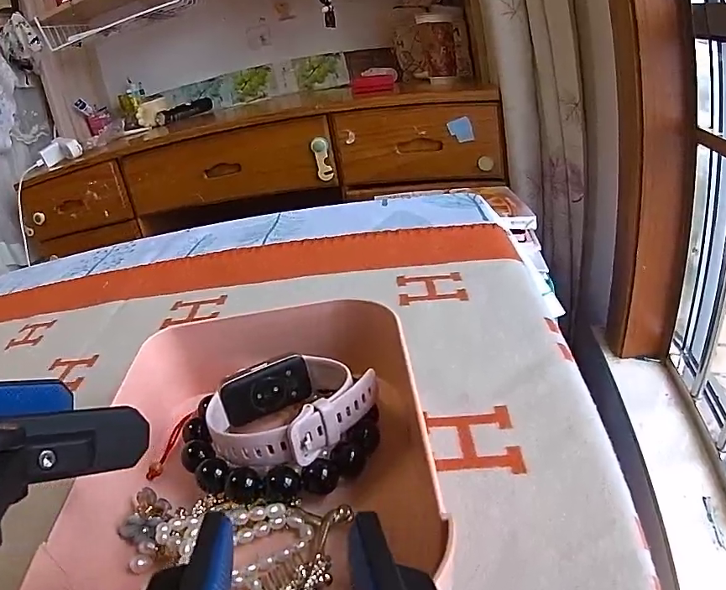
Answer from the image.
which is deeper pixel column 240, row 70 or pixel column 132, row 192 pixel column 240, row 70
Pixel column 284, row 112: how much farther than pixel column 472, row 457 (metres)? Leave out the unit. 0.783
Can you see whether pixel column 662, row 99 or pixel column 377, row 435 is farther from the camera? pixel column 662, row 99
